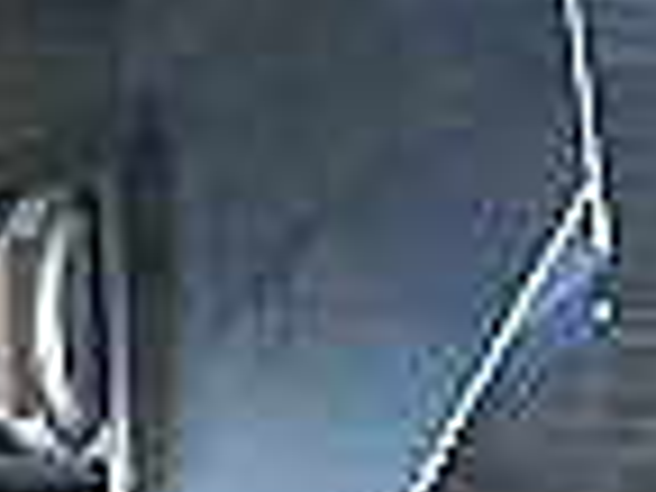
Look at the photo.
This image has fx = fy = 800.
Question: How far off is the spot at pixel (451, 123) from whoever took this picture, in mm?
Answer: Maybe 404mm.

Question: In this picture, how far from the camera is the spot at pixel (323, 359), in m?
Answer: That's 0.395m.

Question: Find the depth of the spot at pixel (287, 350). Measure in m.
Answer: I'd estimate 0.397m.

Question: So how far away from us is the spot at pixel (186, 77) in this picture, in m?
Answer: 0.420m or so.

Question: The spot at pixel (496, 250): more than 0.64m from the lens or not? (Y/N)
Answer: N

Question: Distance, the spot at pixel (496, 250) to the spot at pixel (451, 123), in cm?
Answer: Looks like 6.6cm.

